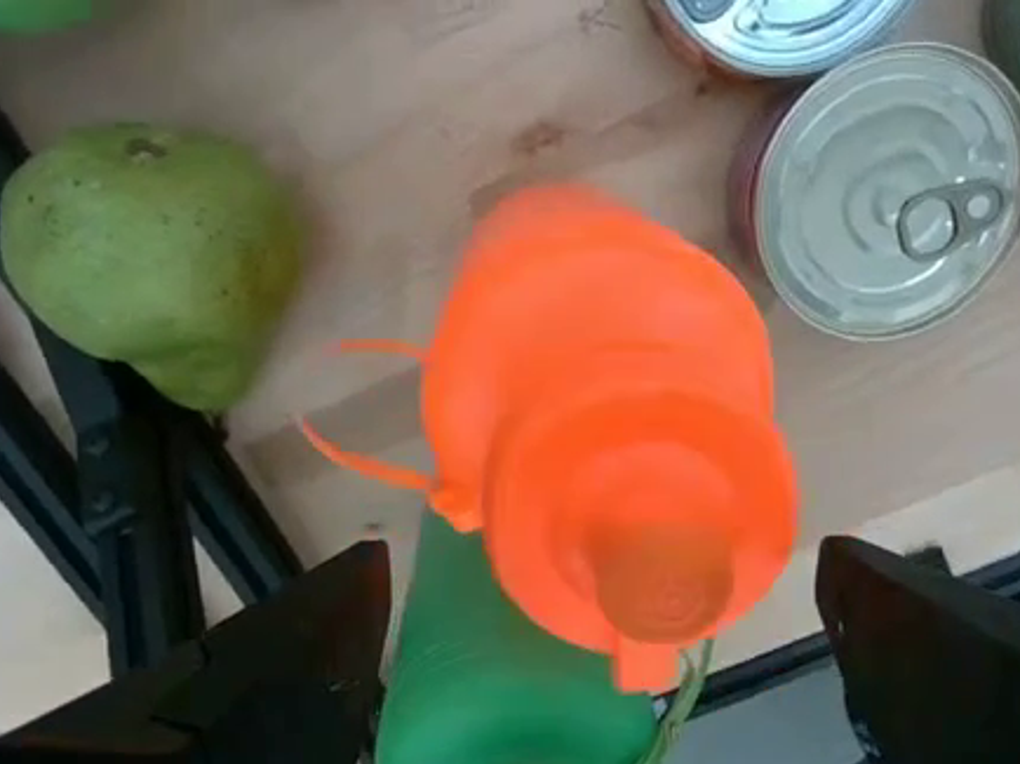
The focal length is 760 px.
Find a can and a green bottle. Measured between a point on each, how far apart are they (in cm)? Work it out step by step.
Can: pixel (882, 179), depth ≈ 23.3 cm
Green bottle: pixel (511, 736), depth ≈ 17.6 cm
Difference in the image plane ≈ 18.6 cm
Depth difference = 23.3 − 17.6 = 5.7 cm
Total distance = √(difference in the image plane² + depth difference²) = √(18.6² + 5.7²) = 19.5 cm
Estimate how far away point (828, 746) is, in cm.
37.6
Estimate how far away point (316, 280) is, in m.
0.286
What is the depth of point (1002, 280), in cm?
28.6
